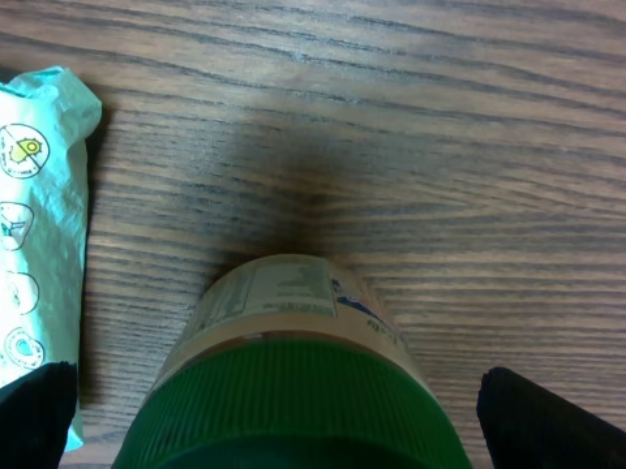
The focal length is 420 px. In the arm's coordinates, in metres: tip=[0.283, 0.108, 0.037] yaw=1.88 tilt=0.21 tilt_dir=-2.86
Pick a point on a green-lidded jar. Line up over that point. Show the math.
Green-lidded jar: pixel (290, 390)
Where the gripper would land: (279, 309)
Gap right in the image ≈ 0.002 m
Gap up in the image ≈ 0.018 m (as if seen from straight overhead; perspective puts the point's pixel below the landing spot)
Image right, in the arm's axes = (cos(yaw), sin(yaw)) = (cos(1.88), sin(1.88)) = (-0.304, 0.953)
Image up, in the arm's axes = (-sin(yaw), cos(yaw)) = (-0.953, -0.304)
Move = gap right × image right + gap up × image up = 0.002 × (-0.304, 0.953) + 0.018 × (-0.953, -0.304) = (-0.018, -0.004) m
Target = tip + move = (0.283, 0.108) + (-0.018, -0.004) = (0.265, 0.104) m
Distance to move = √((-0.018)² + (-0.004)²) = 0.018 m
Lined up before the move (within 0.02 m)? 0.018 < 0.02, so yes
